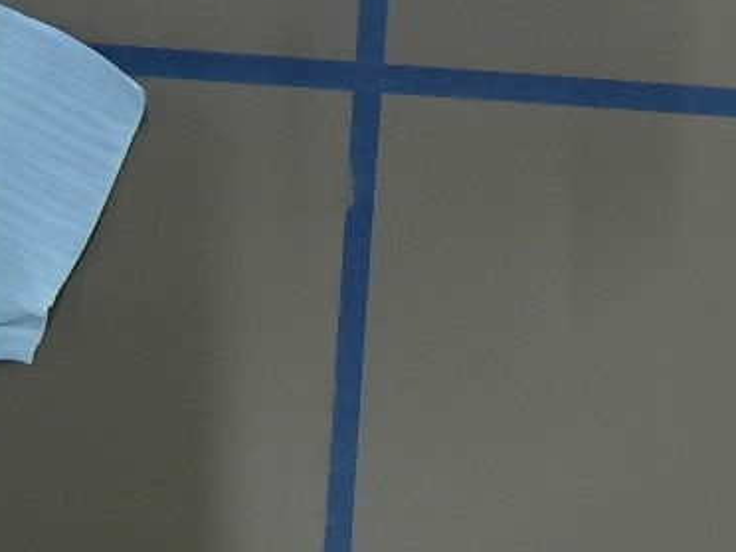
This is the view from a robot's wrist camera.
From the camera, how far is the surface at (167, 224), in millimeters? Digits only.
323
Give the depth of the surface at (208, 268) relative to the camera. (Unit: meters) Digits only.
0.324
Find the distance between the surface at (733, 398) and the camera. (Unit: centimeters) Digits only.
32.6
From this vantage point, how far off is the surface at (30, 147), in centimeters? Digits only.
32.1
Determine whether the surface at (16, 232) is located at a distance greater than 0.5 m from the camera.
No
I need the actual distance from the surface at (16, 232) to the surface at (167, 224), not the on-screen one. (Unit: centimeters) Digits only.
5.1
